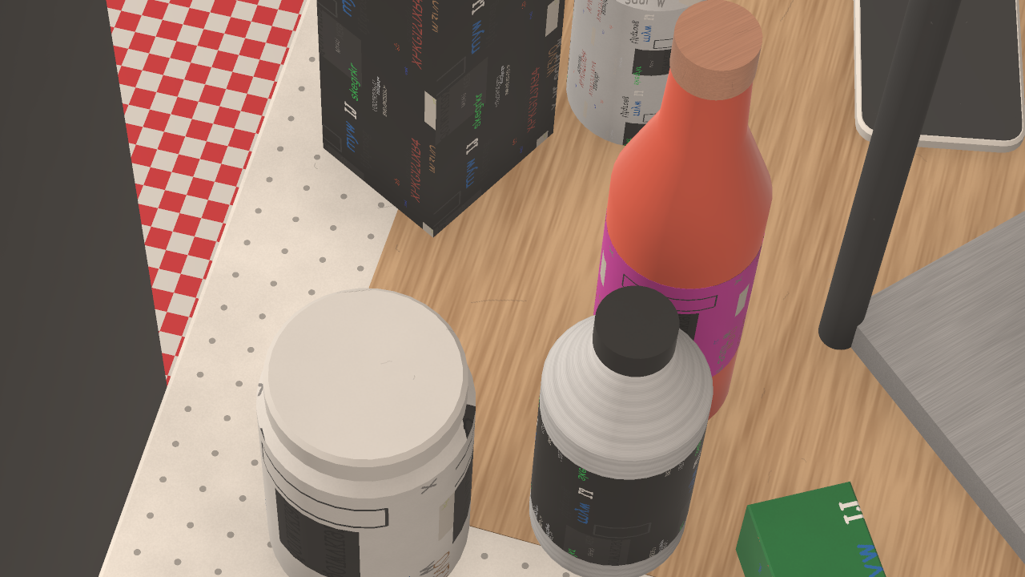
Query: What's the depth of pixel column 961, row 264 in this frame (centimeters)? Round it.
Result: 108
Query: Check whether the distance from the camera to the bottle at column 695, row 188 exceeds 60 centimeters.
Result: Yes
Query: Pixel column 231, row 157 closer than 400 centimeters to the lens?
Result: Yes
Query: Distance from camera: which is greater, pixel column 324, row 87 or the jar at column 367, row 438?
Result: pixel column 324, row 87
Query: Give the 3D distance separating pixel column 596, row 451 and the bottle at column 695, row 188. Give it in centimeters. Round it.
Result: 10
